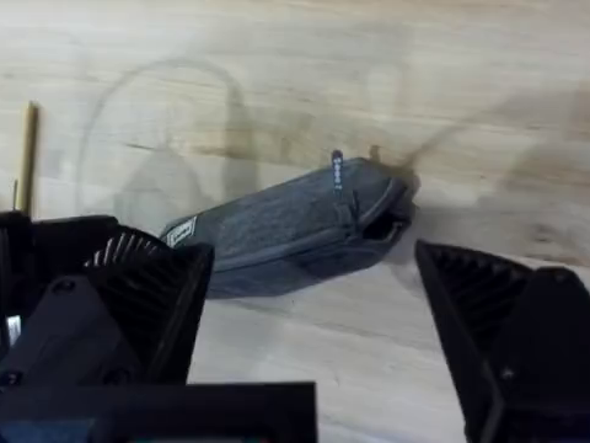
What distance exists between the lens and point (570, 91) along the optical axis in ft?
1.045

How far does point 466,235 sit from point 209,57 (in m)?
0.271

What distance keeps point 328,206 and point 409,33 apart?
15.6cm

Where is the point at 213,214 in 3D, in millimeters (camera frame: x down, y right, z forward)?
(-6, -67, 373)

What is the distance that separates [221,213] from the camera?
36.9 cm

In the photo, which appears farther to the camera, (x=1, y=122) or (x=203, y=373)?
(x=1, y=122)

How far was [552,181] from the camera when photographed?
329mm

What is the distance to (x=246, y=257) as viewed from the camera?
1.045 ft

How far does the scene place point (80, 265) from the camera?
31.1cm

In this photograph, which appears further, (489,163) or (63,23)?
(63,23)

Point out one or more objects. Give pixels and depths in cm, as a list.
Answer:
- bag [278,234]: 31.9 cm
- pen [27,155]: 48.2 cm

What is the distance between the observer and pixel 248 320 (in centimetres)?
42.4

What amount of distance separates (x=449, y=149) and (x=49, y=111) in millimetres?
398

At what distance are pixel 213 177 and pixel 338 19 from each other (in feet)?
0.578

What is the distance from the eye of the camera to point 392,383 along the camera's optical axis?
386 millimetres

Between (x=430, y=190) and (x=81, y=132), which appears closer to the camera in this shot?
(x=430, y=190)

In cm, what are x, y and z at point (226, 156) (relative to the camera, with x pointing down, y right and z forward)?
(-5.9, -6.2, 41.2)

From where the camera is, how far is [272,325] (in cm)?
41.7
